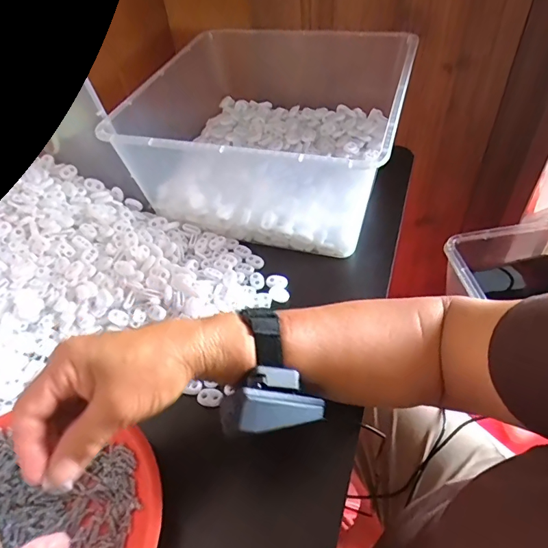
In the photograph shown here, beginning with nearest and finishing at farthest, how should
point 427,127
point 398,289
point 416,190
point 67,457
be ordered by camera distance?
1. point 67,457
2. point 427,127
3. point 416,190
4. point 398,289

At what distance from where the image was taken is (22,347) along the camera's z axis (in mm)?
414

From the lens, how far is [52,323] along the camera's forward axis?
429mm

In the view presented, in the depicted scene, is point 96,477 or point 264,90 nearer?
point 96,477

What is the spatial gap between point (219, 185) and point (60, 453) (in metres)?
0.347

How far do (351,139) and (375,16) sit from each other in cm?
17.9

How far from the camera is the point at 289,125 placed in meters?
0.608

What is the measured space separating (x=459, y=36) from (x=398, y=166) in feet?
0.653

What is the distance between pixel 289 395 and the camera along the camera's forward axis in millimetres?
295

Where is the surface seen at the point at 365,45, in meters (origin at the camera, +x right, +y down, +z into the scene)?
(0.115, -0.287, 0.540)

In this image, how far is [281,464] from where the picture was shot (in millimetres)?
373

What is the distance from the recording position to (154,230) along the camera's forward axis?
0.505 meters

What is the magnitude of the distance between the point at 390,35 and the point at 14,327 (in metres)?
0.543

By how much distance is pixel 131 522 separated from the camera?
0.313 metres

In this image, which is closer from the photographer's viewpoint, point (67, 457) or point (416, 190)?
point (67, 457)

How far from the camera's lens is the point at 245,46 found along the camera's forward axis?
601mm

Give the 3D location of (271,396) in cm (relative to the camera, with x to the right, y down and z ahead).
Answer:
(-0.2, 8.2, 28.8)

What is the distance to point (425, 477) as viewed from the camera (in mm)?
499

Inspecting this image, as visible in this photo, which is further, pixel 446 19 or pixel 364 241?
pixel 446 19

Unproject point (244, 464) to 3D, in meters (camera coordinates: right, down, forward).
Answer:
(-0.026, 0.166, 0.373)

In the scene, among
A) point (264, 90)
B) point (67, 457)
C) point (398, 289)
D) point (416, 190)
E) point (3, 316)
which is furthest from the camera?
point (398, 289)

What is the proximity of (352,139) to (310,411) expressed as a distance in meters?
0.391

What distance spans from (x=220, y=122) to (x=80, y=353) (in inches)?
17.09
